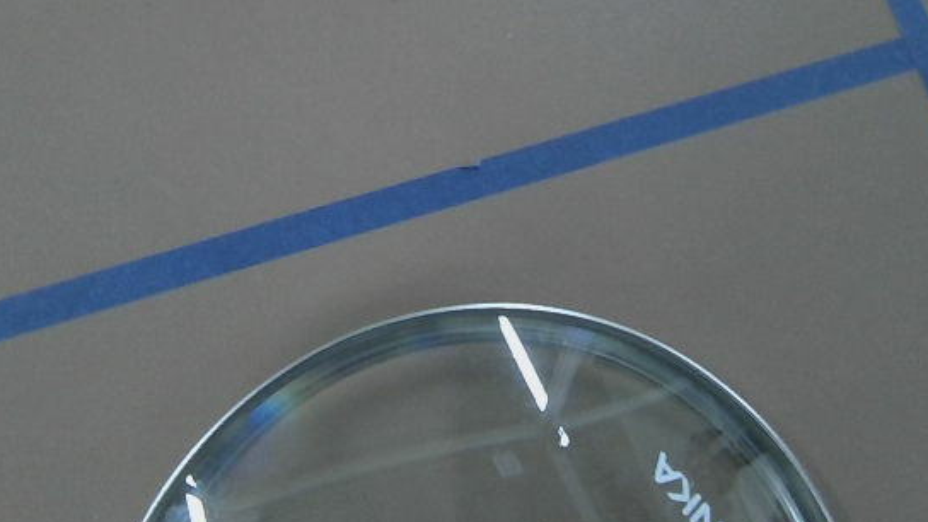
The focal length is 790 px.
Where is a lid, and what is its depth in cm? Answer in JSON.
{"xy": [500, 485], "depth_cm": 19.7}
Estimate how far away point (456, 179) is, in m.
0.211
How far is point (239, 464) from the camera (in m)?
0.194
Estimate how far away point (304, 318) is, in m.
0.202
